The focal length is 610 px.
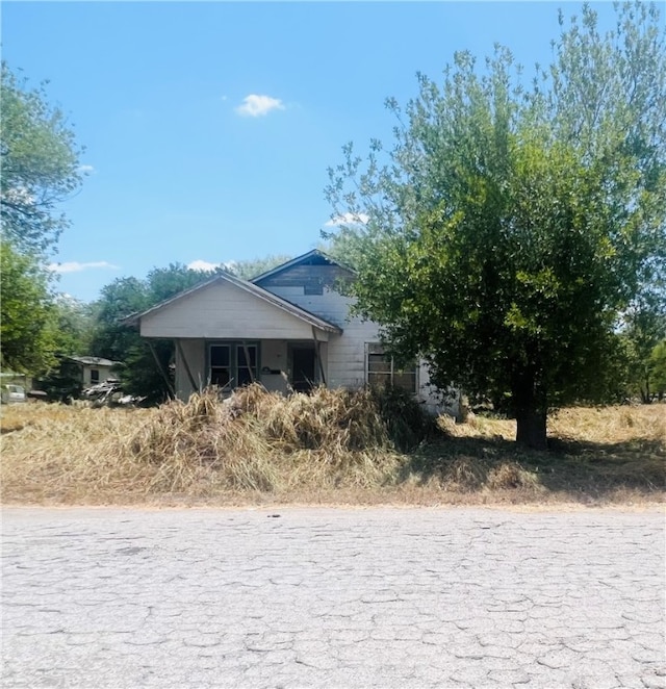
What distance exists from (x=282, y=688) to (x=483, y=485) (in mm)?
6076

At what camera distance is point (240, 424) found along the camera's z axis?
10406mm

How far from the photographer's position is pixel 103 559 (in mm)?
5562

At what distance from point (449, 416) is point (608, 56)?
9.29 m

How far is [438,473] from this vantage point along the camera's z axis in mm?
9391

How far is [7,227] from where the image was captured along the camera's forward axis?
2131cm

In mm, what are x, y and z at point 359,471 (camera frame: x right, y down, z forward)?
(413, 1984, 9469)

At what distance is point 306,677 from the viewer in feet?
11.1

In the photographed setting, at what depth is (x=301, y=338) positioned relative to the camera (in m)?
16.5

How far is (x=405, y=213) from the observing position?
12.2m

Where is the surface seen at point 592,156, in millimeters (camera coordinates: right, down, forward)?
(4492, -3250, 10523)

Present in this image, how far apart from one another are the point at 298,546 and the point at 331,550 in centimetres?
35

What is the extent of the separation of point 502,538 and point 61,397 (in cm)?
2870

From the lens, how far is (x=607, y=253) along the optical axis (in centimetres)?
901

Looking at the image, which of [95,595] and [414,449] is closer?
[95,595]

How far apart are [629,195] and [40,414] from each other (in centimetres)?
1454

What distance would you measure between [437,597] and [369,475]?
491 cm

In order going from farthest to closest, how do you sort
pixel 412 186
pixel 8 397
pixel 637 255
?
pixel 8 397 → pixel 412 186 → pixel 637 255

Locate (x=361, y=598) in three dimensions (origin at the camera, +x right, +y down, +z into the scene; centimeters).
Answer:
(21, 187, 447)

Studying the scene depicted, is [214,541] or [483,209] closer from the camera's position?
[214,541]

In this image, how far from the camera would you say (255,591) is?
466 cm

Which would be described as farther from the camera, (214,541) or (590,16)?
(590,16)

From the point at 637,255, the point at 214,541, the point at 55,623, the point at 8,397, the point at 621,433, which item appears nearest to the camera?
the point at 55,623
